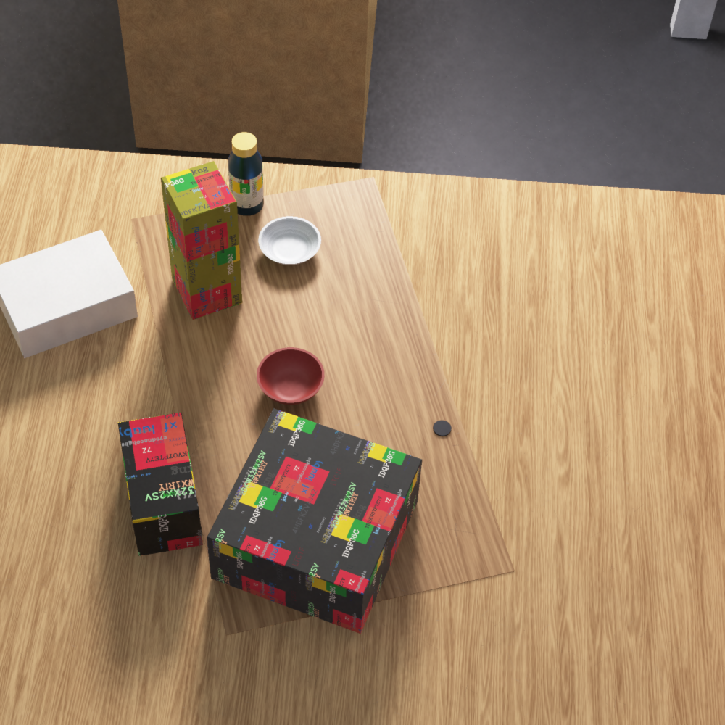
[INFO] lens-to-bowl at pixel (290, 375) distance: 5.8ft.
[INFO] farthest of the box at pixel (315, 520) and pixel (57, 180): Pixel (57, 180).
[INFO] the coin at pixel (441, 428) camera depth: 5.7ft.
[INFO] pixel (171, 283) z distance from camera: 6.1ft.
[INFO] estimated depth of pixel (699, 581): 5.4ft.
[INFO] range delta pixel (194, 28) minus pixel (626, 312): 3.2ft.
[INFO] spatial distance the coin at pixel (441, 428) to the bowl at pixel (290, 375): 0.6ft.
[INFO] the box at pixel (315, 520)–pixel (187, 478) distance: 0.5ft.
